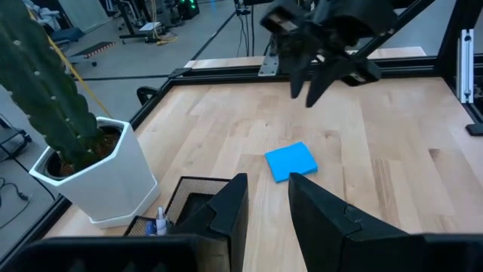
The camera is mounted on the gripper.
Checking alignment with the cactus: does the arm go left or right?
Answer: left
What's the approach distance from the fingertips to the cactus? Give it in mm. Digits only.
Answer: 178
